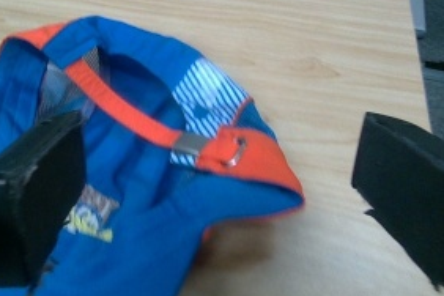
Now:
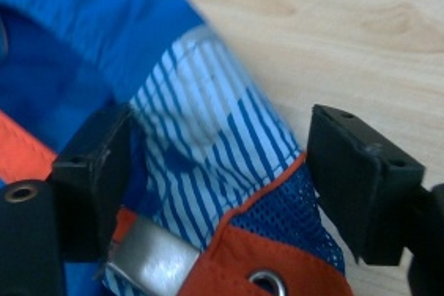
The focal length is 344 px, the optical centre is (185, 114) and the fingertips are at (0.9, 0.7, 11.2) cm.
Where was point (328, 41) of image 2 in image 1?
[272, 75]
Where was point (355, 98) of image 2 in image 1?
[286, 99]
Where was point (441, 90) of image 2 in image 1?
[330, 94]
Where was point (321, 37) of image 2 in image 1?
[269, 74]
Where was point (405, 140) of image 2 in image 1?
[312, 115]
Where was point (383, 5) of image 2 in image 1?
[301, 58]
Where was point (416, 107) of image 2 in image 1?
[317, 101]
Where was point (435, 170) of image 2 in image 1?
[326, 127]
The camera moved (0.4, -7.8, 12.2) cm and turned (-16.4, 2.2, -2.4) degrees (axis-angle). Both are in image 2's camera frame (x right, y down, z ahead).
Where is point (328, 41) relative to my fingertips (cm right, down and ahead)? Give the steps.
In image 1: (272, 75)
Lens distortion: small
Without the rotation = (272, 75) rotated by (16.4, -2.2, 2.4) degrees = (268, -26)
Disparity in y = -26 - 41 = -67 px
Pixels from centre = -26 - 114 = -140 px
Depth = (focal length * move down - pixels from centre * move ahead) / disparity = (344 * (-7.8) - (-140) * 12.2) / (-67) = (-2683.2 - (-1708)) / (-67) = -975.2 / (-67) = 14.6 cm
Right of the camera = (x - centre x) * depth / focal length = (328 - 185) * 14.6 / 344 = 6.1 cm
Down from the camera = (y - centre y) * depth / focal length = (41 - 114) * 14.6 / 344 = -3.1 cm
Offset = (right, down, depth) - fingertips = (6.1, -3.1, 14.6) - (0.9, 0.7, 11.2) = (5.2, -3.8, 3.4) cm
Between the fingers? no
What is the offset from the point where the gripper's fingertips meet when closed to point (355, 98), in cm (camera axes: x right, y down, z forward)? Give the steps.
In image 1: (286, 99)
Lens distortion: small
Without the rotation = (286, 99) rotated by (16.4, -2.2, 2.4) degrees = (279, 1)
Disparity in y = 1 - 98 = -97 px
Pixels from centre = 1 - 114 = -113 px
Depth = (focal length * move down - pixels from centre * move ahead) / disparity = (344 * (-7.8) - (-113) * 12.2) / (-97) = (-2683.2 - (-1378.6)) / (-97) = -1304.6 / (-97) = 13.4 cm
Right of the camera = (x - centre x) * depth / focal length = (355 - 185) * 13.4 / 344 = 6.6 cm
Down from the camera = (y - centre y) * depth / focal length = (98 - 114) * 13.4 / 344 = -0.6 cm
Offset = (right, down, depth) - fingertips = (6.6, -0.6, 13.4) - (0.9, 0.7, 11.2) = (5.7, -1.3, 2.2) cm
Between the fingers? no
